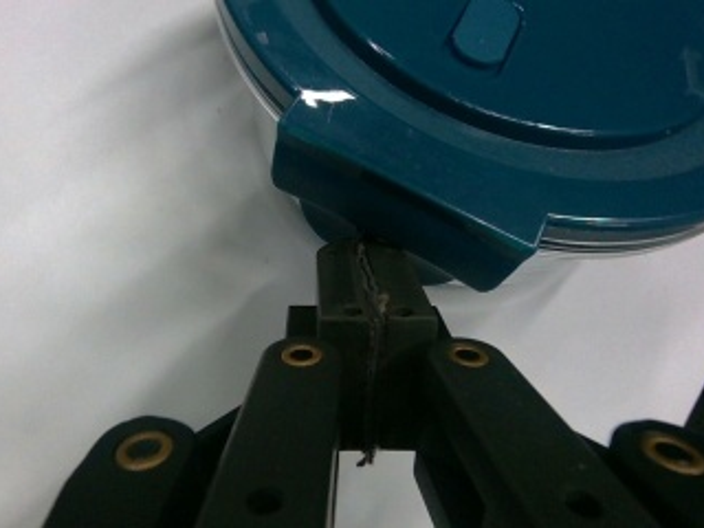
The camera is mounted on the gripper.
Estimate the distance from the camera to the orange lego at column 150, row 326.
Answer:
orange lego not found
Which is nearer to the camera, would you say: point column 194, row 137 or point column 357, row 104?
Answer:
point column 357, row 104
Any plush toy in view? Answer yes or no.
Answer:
no
